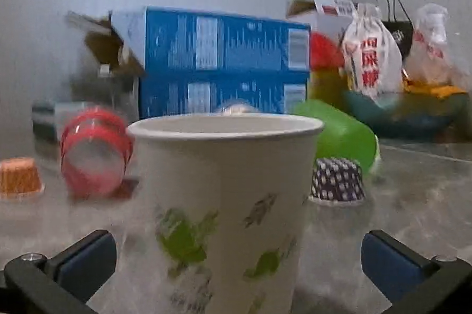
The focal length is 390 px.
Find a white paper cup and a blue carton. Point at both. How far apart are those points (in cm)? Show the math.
White paper cup: at (224, 183), depth ≈ 11.6 cm
Blue carton: at (169, 42), depth ≈ 57.0 cm
Gap in the image plane ≈ 19.2 cm
Depth gap = 57.0 − 11.6 = 45.4 cm
Total distance = √(gap in the image plane² + depth gap²) = √(19.2² + 45.4²) = 49.3 cm
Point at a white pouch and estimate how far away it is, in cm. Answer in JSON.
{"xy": [371, 51], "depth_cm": 64.3}
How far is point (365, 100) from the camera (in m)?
0.639
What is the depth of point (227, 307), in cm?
12.9
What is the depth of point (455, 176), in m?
0.379
